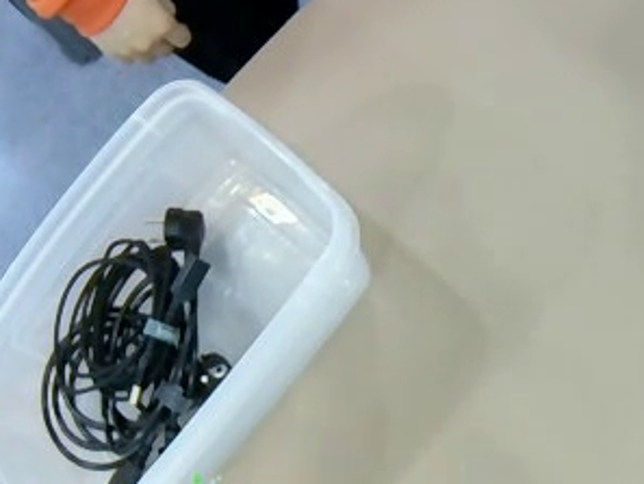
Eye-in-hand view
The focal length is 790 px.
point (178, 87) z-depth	57.3 cm.
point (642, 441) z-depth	49.2 cm.
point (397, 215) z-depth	60.8 cm.
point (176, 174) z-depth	63.1 cm.
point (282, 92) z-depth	68.5 cm.
